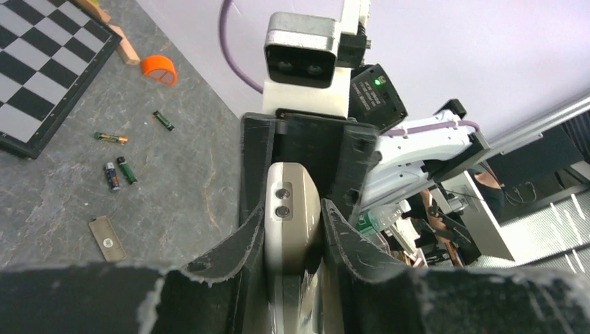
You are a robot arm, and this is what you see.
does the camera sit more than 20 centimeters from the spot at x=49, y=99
yes
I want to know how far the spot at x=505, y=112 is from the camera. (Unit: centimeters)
76.5 centimeters
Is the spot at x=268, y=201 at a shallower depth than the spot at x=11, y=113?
yes
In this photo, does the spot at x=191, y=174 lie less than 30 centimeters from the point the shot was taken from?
no
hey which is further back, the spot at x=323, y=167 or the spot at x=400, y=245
the spot at x=400, y=245
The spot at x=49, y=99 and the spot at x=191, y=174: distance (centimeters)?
22.8 centimeters
